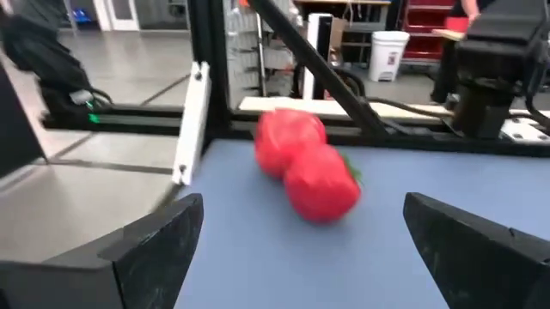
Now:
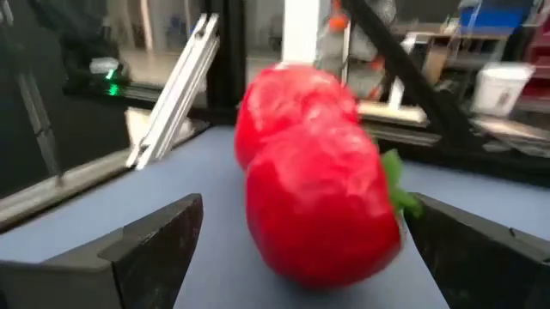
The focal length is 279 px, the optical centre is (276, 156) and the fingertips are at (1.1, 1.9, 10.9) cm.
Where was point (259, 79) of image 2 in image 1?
[268, 119]
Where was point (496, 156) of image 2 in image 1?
[391, 136]
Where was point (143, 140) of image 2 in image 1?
[178, 163]
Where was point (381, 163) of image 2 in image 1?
[345, 164]
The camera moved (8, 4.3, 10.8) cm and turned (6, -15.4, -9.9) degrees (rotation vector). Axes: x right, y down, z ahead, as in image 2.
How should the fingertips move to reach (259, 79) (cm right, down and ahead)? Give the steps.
Match in image 1: (268, 119)
Lens distortion: small
With the camera's turn undone = (268, 119) rotated by (-6, 15.4, 9.9) degrees = (348, 154)
Disparity in x = 348 − 259 = 89 px
Pixels from centre = 348 − 276 = 72 px
Depth = (focal length × move right − pixels from centre × move ahead) / disparity = (279 × 8 − 72 × 10.8) / 89 = (2232 − 777.6) / 89 = 1454.4 / 89 = 16.3 cm
Right of the camera = (x − centre x) × depth / focal length = (259 − 276) × 16.3 / 279 = -1.0 cm
Down from the camera = (y − centre y) × depth / focal length = (79 − 156) × 16.3 / 279 = -4.5 cm
From the fingertips = (right, down, depth) − fingertips = (-1.0, -4.5, 16.3) − (1.1, 1.9, 10.9) = (-2.1, -6.4, 5.4) cm
Between the fingers? no
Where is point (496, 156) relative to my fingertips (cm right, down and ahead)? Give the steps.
Match in image 1: (391, 136)
Lens distortion: small
With the camera's turn undone = (391, 136) rotated by (-6, 15.4, 9.9) degrees = (492, 195)
Disparity in y = 195 − 156 = 39 px
Pixels from centre = 195 − 156 = 39 px
Depth = (focal length × move down − pixels from centre × move ahead) / disparity = (279 × 4.3 − 39 × 10.8) / 39 = (1199.7 − 421.2) / 39 = 778.5 / 39 = 20.0 cm
Right of the camera = (x − centre x) × depth / focal length = (496 − 276) × 20.0 / 279 = 15.8 cm
Down from the camera = (y − centre y) × depth / focal length = (156 − 156) × 20.0 / 279 = 0.0 cm
From the fingertips = (right, down, depth) − fingertips = (15.8, 0.0, 20.0) − (1.1, 1.9, 10.9) = (14.7, -1.9, 9.1) cm
Between the fingers? no
